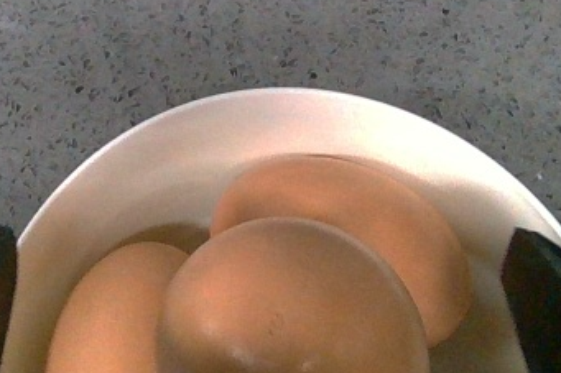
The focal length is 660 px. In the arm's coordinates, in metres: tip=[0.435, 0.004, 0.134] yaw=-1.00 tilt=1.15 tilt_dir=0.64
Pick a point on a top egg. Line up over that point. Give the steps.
Top egg: pixel (295, 347)
Going straight down, the gripper lands at: (248, 248)
Error right in the picture ≈ 0.006 m
Error up in the picture ≈ -0.017 m
Picture right, in the arm's axes = (cos(yaw), sin(yaw)) = (cos(-1.00), sin(-1.00)) = (0.540, -0.841)
Picture up, in the arm's axes = (-sin(yaw), cos(yaw)) = (0.841, 0.540)
Move = error right · picture right + error up · picture up = 0.006 · (0.540, -0.841) + (-0.017) · (0.841, 0.540) = (-0.011, -0.014) m
Goal = tip + move = (0.435, 0.004) + (-0.011, -0.014) = (0.424, -0.010) m
Length of the move = √((-0.011)² + (-0.014)²) = 0.018 m
Already lined up (within 0.02 m)? 0.018 < 0.02, so yes
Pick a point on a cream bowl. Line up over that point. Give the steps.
Cream bowl: pixel (147, 176)
Going straight down, the gripper lands at: (248, 248)
Error right in the picture ≈ -0.023 m
Error up in the picture ≈ 0.029 m
Picture right, in the arm's axes = (cos(yaw), sin(yaw)) = (cos(-1.00), sin(-1.00)) = (0.540, -0.841)
Picture up, in the arm's axes = (-sin(yaw), cos(yaw)) = (0.841, 0.540)
Move = error right · picture right + error up · picture up = -0.023 · (0.540, -0.841) + 0.029 · (0.841, 0.540) = (0.012, 0.035) m
Goal = tip + move = (0.435, 0.004) + (0.012, 0.035) = (0.447, 0.039) m
Length of the move = √(0.012² + 0.035²) = 0.037 m
Already lined up (within 0.02 m)? 0.037 ≥ 0.02, so no
